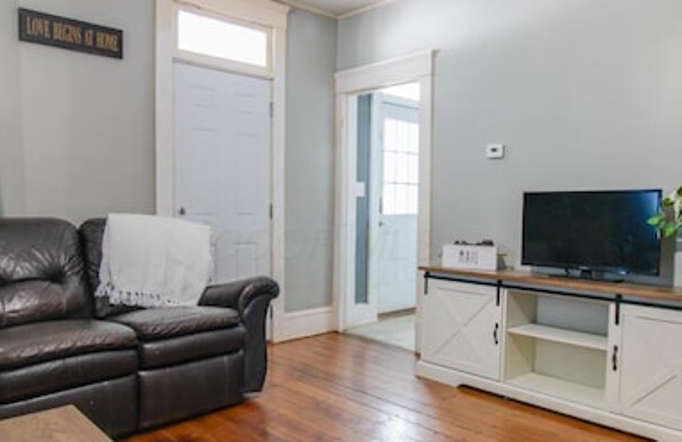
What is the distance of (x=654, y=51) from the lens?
313 centimetres

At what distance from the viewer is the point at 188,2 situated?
395 cm

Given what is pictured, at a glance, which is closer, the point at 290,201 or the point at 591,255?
the point at 591,255

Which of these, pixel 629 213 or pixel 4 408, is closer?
pixel 4 408

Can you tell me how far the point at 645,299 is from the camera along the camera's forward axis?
2.73 m

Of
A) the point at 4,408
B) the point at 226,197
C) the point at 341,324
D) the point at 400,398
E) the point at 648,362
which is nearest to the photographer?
the point at 4,408

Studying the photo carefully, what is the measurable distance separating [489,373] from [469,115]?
5.76ft

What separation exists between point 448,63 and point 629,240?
1.80 meters

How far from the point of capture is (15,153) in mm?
3195

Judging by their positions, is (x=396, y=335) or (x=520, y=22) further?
(x=396, y=335)

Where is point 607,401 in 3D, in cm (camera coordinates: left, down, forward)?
(-135, 92, 286)

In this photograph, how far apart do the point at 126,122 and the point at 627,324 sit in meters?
3.17

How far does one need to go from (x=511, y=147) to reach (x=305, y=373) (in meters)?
2.02

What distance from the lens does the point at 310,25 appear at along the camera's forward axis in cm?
476

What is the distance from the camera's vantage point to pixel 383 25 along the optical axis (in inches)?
179

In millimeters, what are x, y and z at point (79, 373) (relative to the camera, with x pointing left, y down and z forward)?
(1157, 674, 2423)

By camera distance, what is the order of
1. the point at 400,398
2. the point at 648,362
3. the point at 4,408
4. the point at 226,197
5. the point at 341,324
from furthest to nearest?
1. the point at 341,324
2. the point at 226,197
3. the point at 400,398
4. the point at 648,362
5. the point at 4,408

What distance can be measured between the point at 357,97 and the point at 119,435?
11.3 feet

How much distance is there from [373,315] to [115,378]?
10.3ft

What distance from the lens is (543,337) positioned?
3.15 metres

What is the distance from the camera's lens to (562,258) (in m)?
3.29

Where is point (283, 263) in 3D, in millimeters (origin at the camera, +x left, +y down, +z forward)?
(473, 356, 4575)

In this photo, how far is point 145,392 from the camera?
2.64 metres
